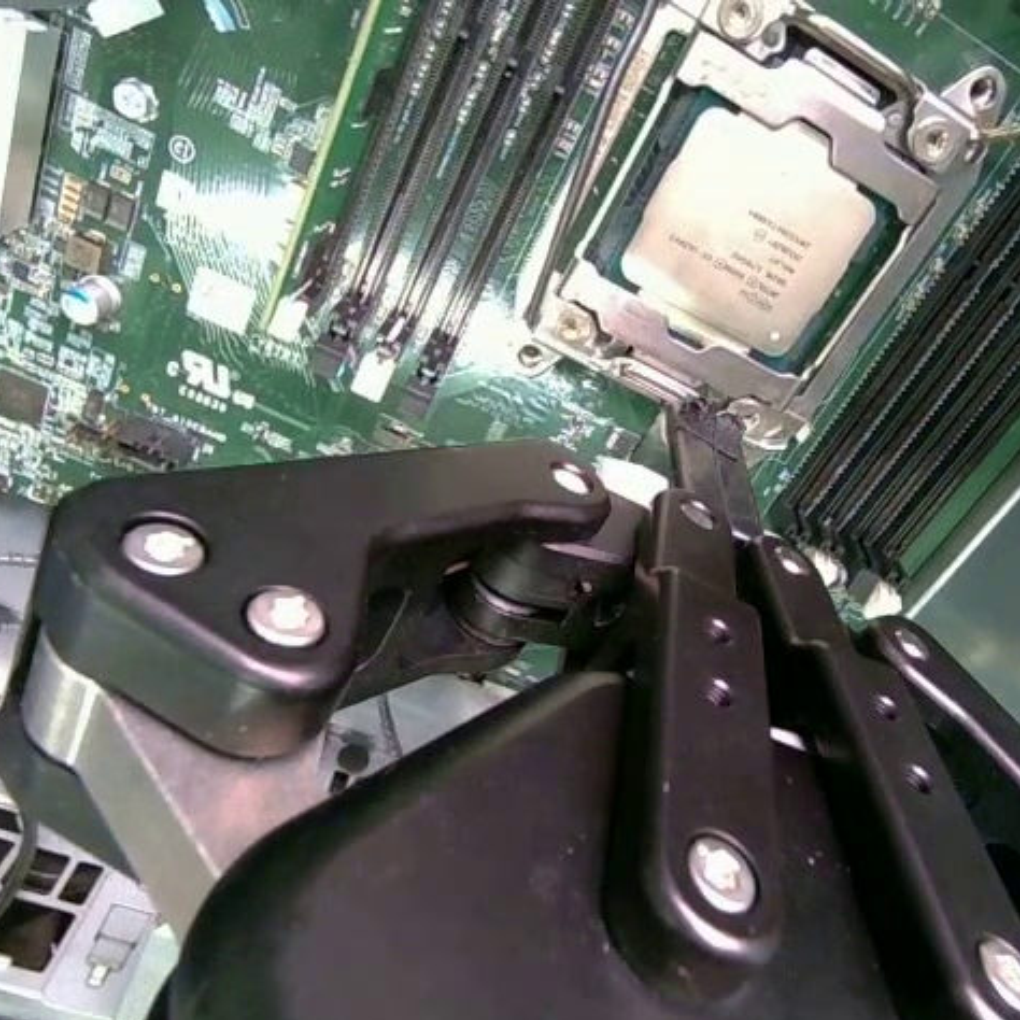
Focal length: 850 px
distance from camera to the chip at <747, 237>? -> About 7in.
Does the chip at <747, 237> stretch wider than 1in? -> Yes.
